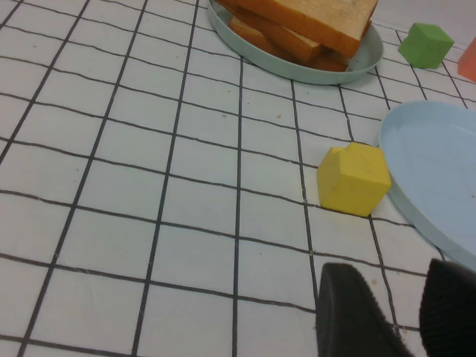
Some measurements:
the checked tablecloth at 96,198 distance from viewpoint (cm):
27
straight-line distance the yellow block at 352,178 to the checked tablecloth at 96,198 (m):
0.17
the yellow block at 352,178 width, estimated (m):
0.06
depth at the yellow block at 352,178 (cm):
30
